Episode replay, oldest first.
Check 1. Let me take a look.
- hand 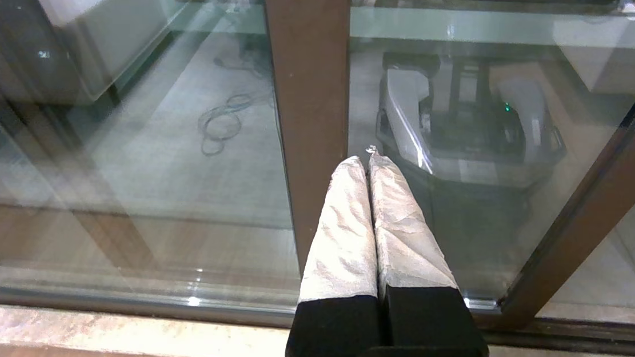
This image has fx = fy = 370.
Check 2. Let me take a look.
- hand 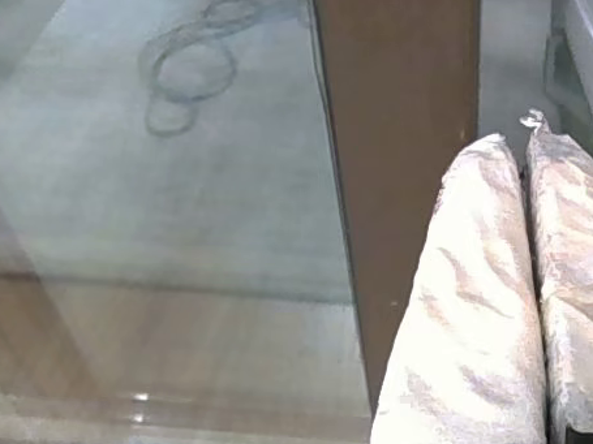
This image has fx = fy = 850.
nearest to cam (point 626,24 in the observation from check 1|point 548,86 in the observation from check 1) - point 626,24 in the observation from check 1
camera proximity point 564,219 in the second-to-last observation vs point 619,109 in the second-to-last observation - point 619,109 in the second-to-last observation
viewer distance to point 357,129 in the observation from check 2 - 466 mm
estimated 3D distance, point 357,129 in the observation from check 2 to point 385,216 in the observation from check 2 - 72 mm
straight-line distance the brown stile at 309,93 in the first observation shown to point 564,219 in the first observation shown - 509 mm
